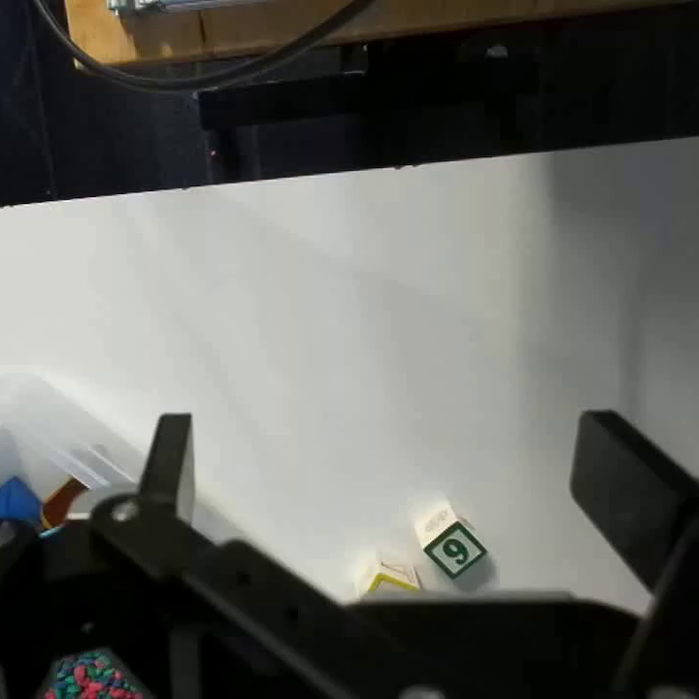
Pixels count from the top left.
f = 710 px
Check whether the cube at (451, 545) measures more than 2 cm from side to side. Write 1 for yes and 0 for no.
1

